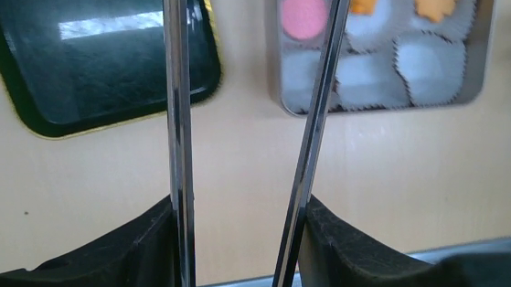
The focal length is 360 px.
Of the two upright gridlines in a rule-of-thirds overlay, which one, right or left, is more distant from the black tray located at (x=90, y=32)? right
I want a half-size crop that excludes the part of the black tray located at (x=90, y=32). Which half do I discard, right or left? left
